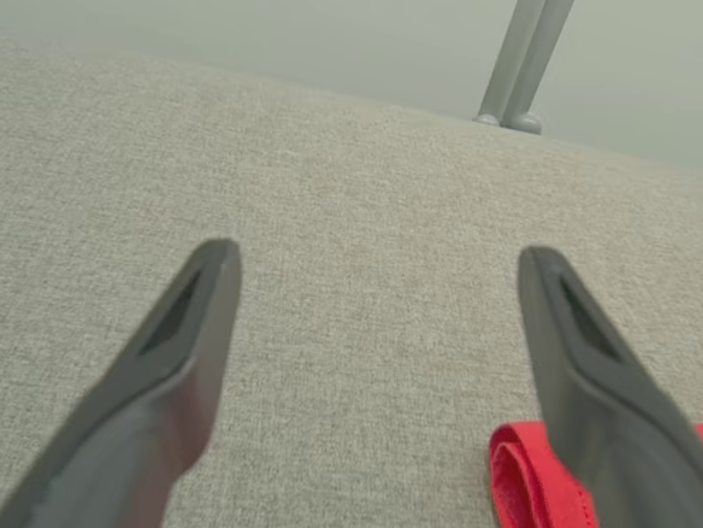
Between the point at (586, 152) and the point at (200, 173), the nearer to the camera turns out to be the point at (200, 173).
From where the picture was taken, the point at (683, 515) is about 66 mm away.
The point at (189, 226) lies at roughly 291 mm from the camera.
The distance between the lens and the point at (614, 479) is 74 mm.
